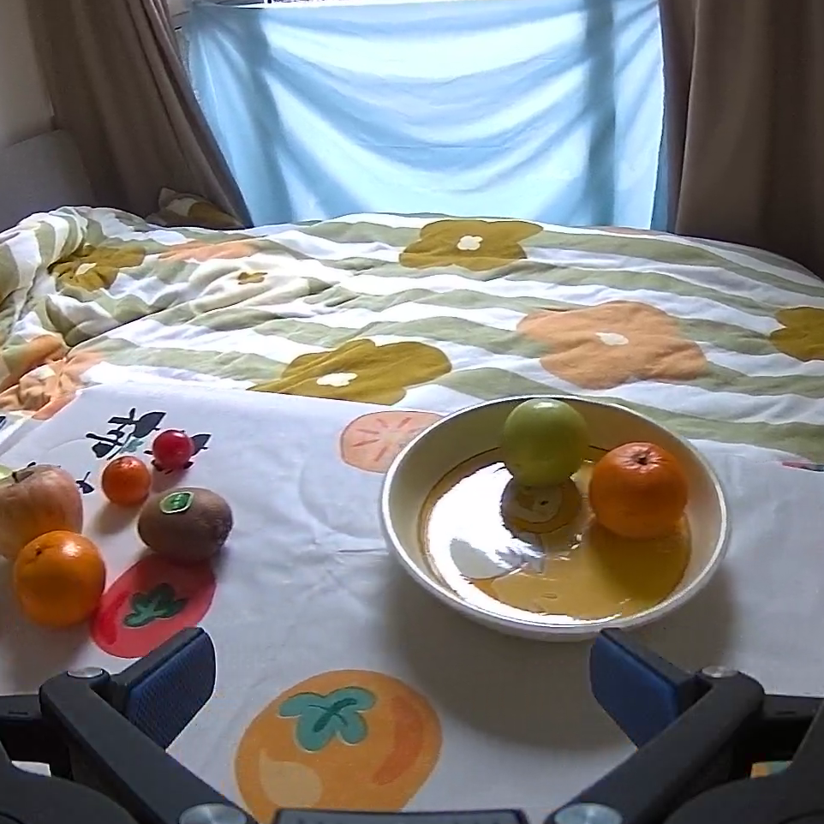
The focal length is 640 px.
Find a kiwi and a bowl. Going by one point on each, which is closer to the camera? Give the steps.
Kiwi: pixel (186, 524), depth ≈ 36.1 cm
Bowl: pixel (462, 435), depth ≈ 41.2 cm
Compare the depths: 36.1 < 41.2
Closer to the camera: kiwi
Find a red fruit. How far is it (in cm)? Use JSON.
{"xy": [163, 598], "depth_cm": 35.9}
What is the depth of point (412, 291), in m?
1.093
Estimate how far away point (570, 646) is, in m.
0.303
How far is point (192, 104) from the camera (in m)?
1.499
